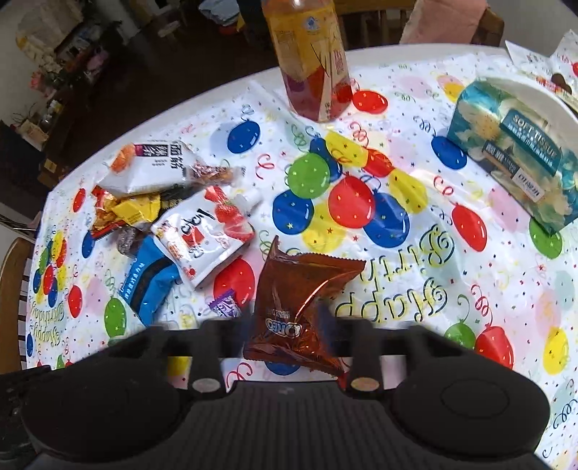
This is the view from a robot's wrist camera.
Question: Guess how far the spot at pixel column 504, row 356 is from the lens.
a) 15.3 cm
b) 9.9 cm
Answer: a) 15.3 cm

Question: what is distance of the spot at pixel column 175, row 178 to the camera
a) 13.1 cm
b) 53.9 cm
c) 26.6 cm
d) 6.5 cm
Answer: c) 26.6 cm

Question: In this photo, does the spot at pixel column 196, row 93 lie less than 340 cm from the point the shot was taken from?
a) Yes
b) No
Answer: a) Yes

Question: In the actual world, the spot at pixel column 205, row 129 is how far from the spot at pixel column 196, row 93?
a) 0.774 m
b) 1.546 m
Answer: b) 1.546 m

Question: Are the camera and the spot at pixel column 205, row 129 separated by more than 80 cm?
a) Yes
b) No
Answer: b) No

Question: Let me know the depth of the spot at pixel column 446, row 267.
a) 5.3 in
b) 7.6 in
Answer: b) 7.6 in

